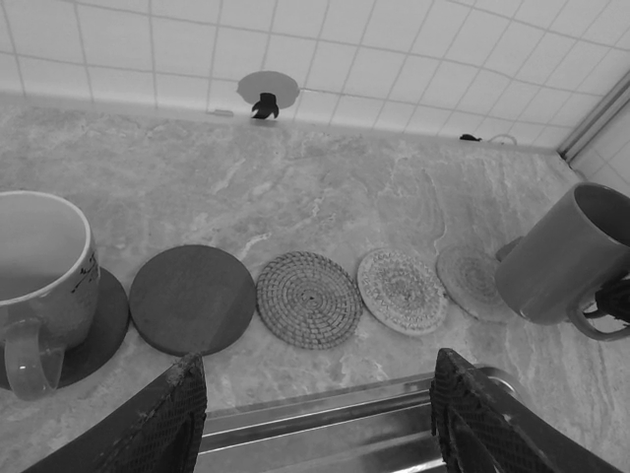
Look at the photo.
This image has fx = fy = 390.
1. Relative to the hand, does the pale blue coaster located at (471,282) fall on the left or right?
Right.
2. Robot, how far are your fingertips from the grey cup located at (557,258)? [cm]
29.9 cm.
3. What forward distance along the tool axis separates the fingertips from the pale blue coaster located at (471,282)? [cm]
30.8 cm.
